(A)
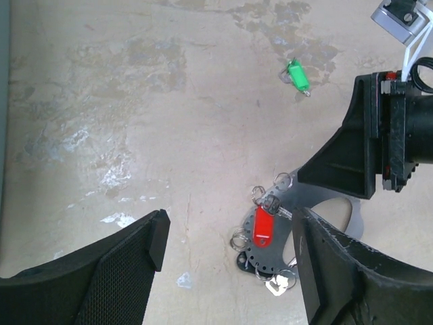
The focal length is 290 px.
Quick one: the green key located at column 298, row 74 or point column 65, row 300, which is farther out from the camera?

The green key located at column 298, row 74 sits farther back.

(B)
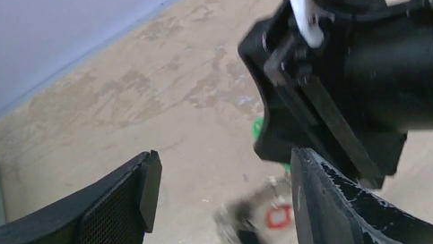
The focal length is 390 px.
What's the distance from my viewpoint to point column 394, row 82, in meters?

That's 0.139 m.

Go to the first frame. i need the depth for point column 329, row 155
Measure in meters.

About 0.257 m.

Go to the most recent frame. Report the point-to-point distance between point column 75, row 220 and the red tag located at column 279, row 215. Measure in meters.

Straight line: 0.366 m.

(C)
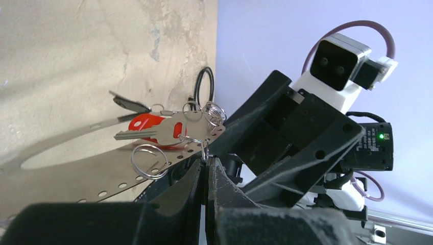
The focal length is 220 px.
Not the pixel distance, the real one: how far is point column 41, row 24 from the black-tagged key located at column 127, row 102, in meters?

That's roughly 0.150 m.

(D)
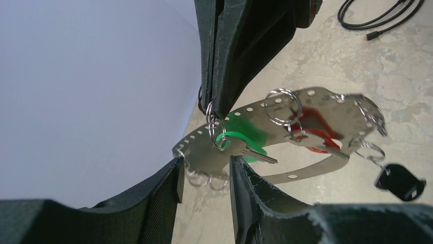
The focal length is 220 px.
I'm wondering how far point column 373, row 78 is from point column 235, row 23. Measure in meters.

They're about 0.415 m apart.

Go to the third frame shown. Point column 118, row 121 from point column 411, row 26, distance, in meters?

Somewhere around 0.750 m.

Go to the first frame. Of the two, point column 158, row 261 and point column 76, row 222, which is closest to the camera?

The closer one is point column 158, row 261.

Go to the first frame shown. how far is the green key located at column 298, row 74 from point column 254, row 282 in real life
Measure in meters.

Looks like 0.276 m.

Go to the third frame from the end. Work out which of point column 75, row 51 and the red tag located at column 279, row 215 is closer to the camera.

It looks like the red tag located at column 279, row 215 is nearer.

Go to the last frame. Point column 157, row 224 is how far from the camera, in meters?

Estimated at 0.081 m.

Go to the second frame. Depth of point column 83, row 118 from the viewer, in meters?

Close to 0.579 m.

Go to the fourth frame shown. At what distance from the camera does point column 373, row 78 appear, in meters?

Its depth is about 0.410 m.

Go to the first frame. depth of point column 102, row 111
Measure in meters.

Maybe 0.364 m.

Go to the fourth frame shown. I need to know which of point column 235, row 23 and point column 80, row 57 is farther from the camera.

Looks like point column 80, row 57.

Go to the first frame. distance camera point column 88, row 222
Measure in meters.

0.329 m from the camera.

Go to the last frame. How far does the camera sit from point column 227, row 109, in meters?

About 0.138 m.

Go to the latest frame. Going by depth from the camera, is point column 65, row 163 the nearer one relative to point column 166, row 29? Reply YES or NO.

YES

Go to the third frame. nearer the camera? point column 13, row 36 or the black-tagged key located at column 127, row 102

It looks like point column 13, row 36 is nearer.

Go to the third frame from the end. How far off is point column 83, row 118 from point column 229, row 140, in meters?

0.231 m

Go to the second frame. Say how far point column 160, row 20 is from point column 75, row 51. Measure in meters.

The distance is about 0.151 m.

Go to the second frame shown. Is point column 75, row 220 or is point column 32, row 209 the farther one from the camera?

That's point column 32, row 209.

